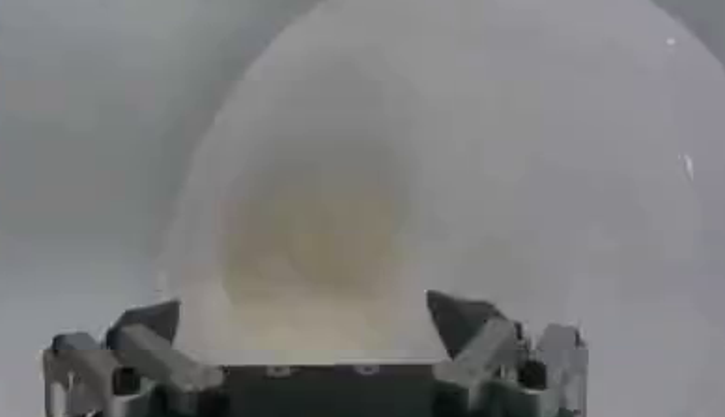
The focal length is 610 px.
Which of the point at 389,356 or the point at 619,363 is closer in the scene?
the point at 389,356

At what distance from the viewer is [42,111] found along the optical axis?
0.248 metres

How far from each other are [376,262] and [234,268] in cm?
6.8

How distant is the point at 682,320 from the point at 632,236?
53 mm

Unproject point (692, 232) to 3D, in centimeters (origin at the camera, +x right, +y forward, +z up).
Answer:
(16.7, 33.8, -1.2)

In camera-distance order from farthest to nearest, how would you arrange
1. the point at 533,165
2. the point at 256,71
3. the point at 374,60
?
the point at 533,165 → the point at 374,60 → the point at 256,71

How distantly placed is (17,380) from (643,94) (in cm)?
32.4

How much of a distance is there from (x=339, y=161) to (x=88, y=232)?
0.117 metres

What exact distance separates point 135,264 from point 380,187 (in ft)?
0.386

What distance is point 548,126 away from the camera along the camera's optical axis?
312 mm

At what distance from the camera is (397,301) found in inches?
11.72

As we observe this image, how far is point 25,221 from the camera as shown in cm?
24.9

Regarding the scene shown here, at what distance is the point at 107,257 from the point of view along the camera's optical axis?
260 mm

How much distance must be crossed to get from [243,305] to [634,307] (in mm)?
201

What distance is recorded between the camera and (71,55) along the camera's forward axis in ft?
0.820

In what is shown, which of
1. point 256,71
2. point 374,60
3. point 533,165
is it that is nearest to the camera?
point 256,71

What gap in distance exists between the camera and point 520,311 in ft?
1.042

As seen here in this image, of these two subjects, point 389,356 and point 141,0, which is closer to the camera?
point 141,0

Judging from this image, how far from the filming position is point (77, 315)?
258 millimetres

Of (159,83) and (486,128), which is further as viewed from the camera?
(486,128)

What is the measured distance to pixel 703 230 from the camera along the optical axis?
0.339m

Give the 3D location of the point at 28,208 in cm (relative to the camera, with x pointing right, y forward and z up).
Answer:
(-14.5, 24.9, -0.1)

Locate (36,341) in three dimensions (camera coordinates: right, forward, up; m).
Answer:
(-0.143, 0.253, -0.058)
